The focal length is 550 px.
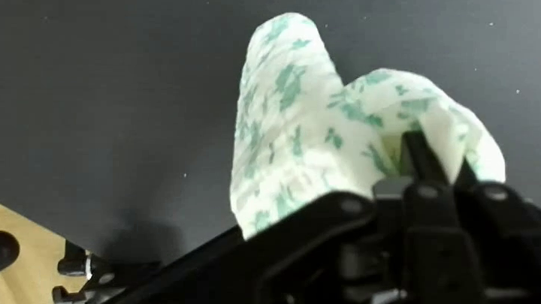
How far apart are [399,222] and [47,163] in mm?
457

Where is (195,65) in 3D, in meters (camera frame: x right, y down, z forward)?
(-0.059, -0.070, 0.446)

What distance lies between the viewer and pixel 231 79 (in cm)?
44.5

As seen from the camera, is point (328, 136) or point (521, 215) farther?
point (328, 136)

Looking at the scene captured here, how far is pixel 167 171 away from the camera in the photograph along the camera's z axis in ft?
1.627

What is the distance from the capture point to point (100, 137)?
1.628ft

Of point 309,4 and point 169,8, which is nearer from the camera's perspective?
point 309,4

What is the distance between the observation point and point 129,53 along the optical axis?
454mm

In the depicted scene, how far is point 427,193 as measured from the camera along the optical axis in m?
0.124

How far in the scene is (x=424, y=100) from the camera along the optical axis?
0.558ft

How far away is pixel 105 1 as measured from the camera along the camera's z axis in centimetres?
43.9

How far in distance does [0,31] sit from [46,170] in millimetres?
127

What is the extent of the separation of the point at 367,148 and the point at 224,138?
305 mm

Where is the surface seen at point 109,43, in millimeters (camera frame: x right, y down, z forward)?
(-128, -88, 454)

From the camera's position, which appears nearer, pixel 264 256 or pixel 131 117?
pixel 264 256

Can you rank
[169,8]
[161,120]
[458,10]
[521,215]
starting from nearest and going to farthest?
1. [521,215]
2. [458,10]
3. [169,8]
4. [161,120]

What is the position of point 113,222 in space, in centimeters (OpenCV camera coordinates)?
(-14.2, 6.4, 53.4)

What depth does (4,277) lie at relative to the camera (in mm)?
1702

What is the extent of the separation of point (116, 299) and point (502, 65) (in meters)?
0.300

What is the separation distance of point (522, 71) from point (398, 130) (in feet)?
0.885

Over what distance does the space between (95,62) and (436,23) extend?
275 millimetres

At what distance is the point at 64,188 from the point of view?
528 millimetres

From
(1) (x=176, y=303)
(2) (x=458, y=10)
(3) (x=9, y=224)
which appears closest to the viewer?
(1) (x=176, y=303)
